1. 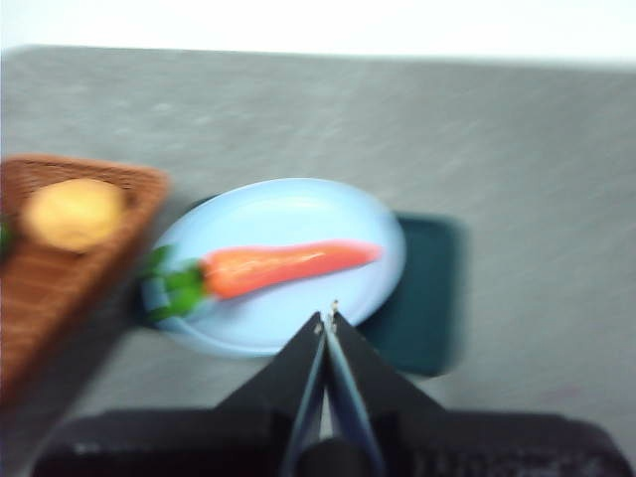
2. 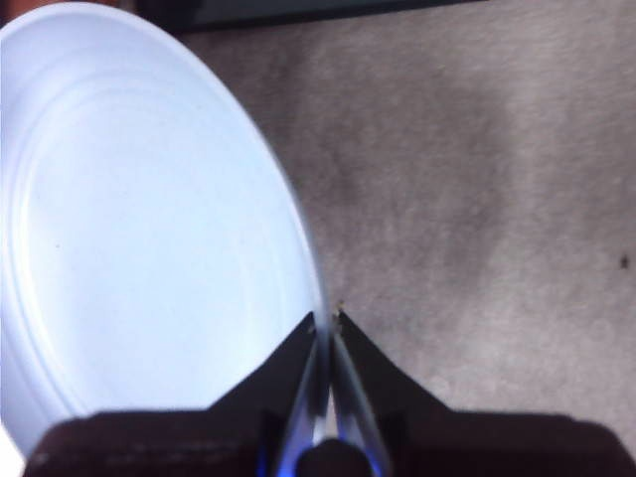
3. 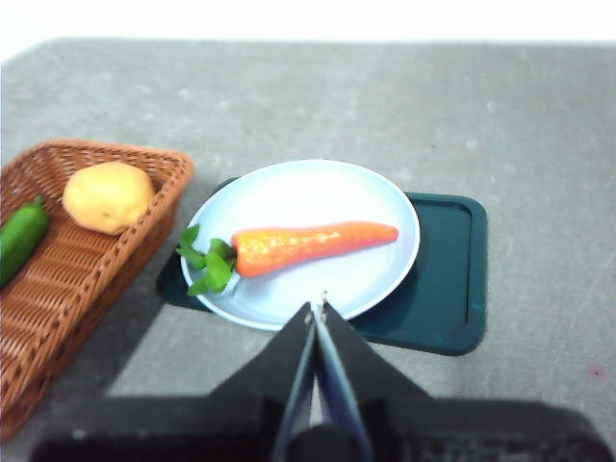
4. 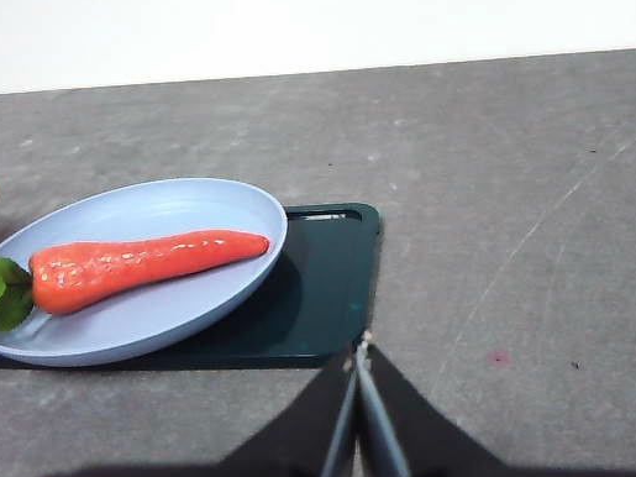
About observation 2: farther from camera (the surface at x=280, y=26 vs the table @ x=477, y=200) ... surface at x=280, y=26
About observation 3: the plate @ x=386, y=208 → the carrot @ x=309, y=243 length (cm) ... 8
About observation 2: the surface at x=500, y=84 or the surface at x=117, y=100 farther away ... surface at x=500, y=84
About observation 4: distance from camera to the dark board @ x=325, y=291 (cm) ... 34
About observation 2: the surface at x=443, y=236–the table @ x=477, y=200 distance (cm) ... 2
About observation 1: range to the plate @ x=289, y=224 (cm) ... 42
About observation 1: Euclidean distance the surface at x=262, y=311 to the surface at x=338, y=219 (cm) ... 11
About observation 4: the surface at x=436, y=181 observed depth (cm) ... 45
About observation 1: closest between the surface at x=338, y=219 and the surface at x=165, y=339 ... surface at x=165, y=339
